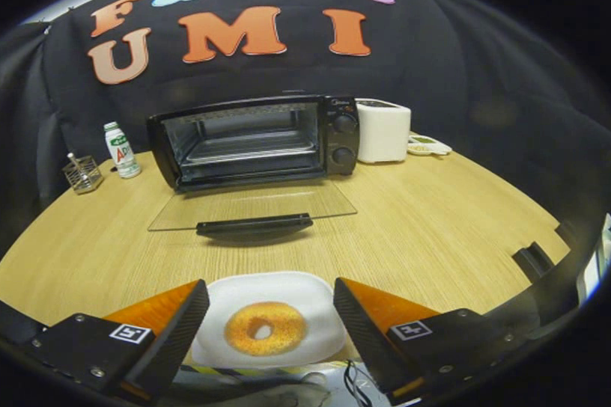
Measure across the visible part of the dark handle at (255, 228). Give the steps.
True span ≈ 14.6 cm
Edges: (197, 234), (312, 224)
Span in the image = √((312 - 197)² + (234 - 224)²) = 115 px
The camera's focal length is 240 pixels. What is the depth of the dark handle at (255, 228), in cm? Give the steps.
Depth = focal length · true span / span in the image = 240 · 14.6 / 115 = 30.5 cm
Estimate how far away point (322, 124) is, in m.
0.374
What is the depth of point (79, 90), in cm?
72.5
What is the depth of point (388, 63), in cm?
71.6
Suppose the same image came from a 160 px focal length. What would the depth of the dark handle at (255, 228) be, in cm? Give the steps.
Depth = focal length · true span / span in the image = 160 · 14.6 / 115 = 20.3 cm
